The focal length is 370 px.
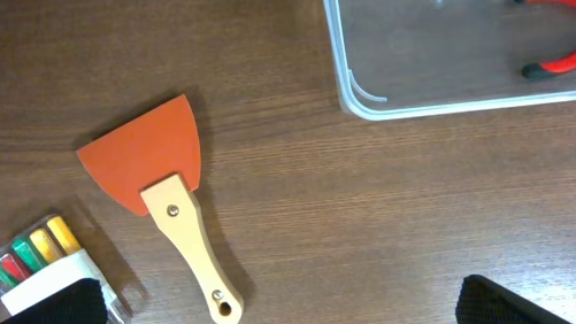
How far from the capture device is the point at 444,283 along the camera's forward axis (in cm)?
30.2

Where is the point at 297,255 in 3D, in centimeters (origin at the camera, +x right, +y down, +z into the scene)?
(0.7, 7.6, 30.5)

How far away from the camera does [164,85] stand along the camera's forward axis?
30.3cm

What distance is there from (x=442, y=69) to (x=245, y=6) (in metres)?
0.164

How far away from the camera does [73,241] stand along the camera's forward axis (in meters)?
0.300

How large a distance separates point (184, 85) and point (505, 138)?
26.0 centimetres

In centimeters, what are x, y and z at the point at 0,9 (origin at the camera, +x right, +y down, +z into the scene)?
(-23.9, -12.7, 30.6)

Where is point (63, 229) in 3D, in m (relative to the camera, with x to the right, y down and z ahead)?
(-0.182, 0.055, 0.299)

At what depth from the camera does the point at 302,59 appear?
0.300 meters

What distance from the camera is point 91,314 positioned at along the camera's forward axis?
0.292ft

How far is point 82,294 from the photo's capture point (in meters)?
0.085

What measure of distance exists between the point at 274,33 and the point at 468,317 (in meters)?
0.258

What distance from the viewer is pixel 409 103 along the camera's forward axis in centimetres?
29.8

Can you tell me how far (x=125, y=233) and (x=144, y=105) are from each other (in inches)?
4.25

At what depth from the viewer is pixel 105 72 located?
0.305 meters

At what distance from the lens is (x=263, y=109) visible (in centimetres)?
30.2

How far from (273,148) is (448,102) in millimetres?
144

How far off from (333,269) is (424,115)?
0.471 feet
